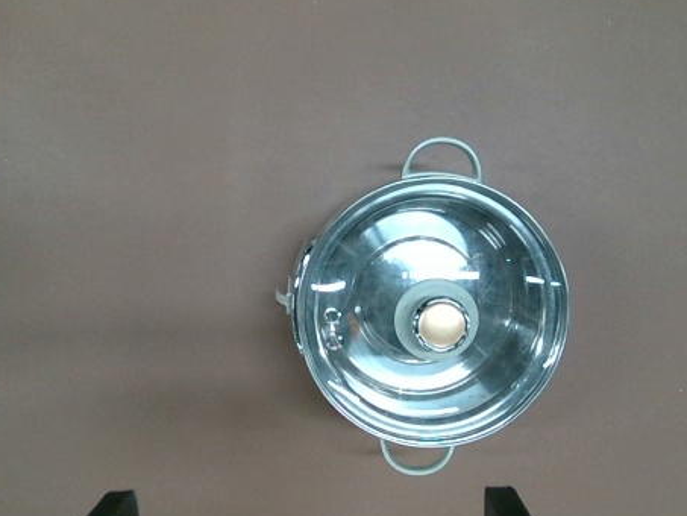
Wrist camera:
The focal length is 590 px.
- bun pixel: Bun not found
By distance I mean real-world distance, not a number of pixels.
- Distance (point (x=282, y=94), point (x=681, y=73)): 431 millimetres
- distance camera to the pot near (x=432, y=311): 477 millimetres
